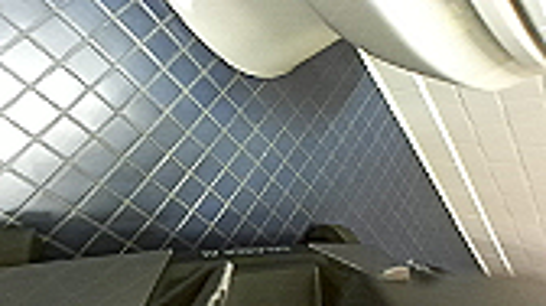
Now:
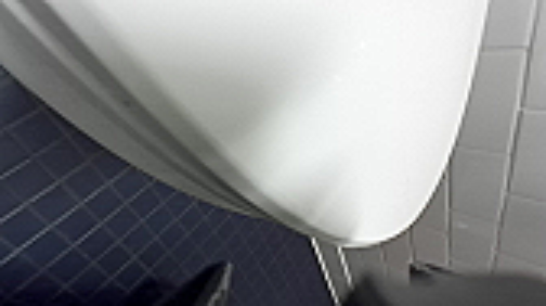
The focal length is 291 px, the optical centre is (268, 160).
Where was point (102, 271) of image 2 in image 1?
[281, 220]
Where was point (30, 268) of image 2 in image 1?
[238, 219]
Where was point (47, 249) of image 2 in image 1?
[245, 203]
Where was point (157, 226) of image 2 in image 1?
[310, 180]
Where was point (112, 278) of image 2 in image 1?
[288, 225]
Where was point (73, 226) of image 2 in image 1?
[257, 184]
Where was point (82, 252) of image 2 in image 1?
[266, 205]
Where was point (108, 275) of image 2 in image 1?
[286, 223]
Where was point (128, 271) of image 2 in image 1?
[298, 220]
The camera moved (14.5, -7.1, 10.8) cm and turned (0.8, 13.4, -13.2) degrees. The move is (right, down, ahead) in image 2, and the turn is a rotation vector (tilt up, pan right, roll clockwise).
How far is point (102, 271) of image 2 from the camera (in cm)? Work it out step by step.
In image 1: (281, 220)
Lens distortion: small
With the camera's turn undone = (281, 220) rotated by (-0.8, -13.4, 13.2) degrees = (198, 219)
Shift in x = 198 - 102 = 96 px
Pixels from centre = 198 - 268 = -70 px
Depth = (focal length * move right - pixels from centre * move ahead) / shift = (291 * 14.5 - (-70) * 10.8) / 96 = (4219.5 - (-756)) / 96 = 4975.5 / 96 = 51.8 cm
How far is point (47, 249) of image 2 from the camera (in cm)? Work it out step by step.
In image 1: (245, 203)
Lens distortion: small
With the camera's turn undone = (245, 203) rotated by (-0.8, -13.4, 13.2) degrees = (164, 195)
Shift in x = 164 - 47 = 117 px
Pixels from centre = 164 - 268 = -104 px
Depth = (focal length * move right - pixels from centre * move ahead) / shift = (291 * 14.5 - (-104) * 10.8) / 117 = (4219.5 - (-1123.2)) / 117 = 5342.7 / 117 = 45.7 cm
